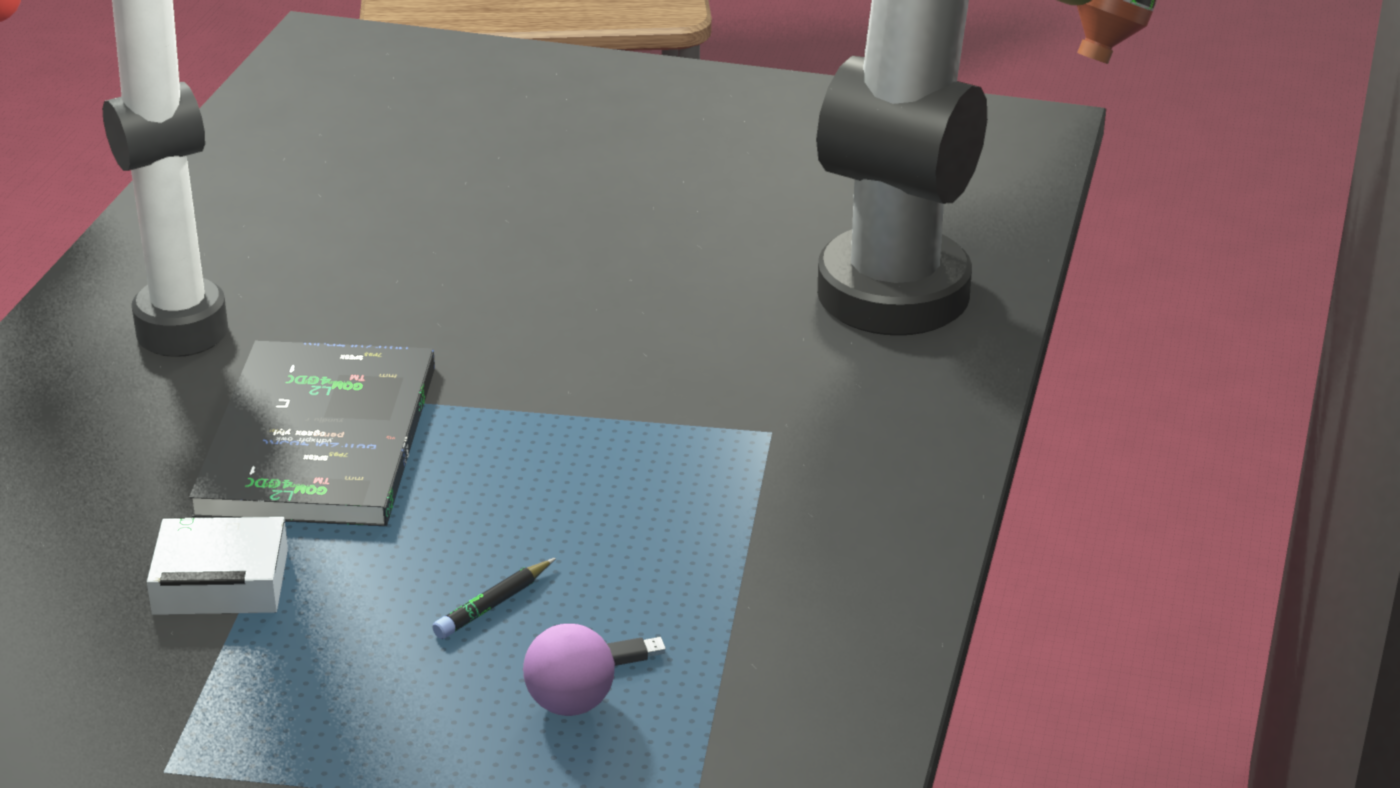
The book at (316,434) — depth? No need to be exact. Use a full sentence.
The camera's distance to the book at (316,434) comes out to 1.7 m.

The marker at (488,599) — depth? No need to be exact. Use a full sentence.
The camera's distance to the marker at (488,599) comes out to 1.6 m.

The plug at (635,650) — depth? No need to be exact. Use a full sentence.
The camera's distance to the plug at (635,650) comes out to 1.6 m.

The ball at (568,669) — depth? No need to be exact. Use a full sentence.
The camera's distance to the ball at (568,669) comes out to 1.5 m.

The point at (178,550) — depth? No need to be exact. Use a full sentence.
The camera's distance to the point at (178,550) comes out to 1.6 m.

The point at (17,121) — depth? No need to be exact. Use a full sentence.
The camera's distance to the point at (17,121) comes out to 3.8 m.

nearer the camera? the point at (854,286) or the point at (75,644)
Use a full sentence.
In this photo, of the point at (854,286) and the point at (75,644), the one closer to the camera is the point at (75,644).

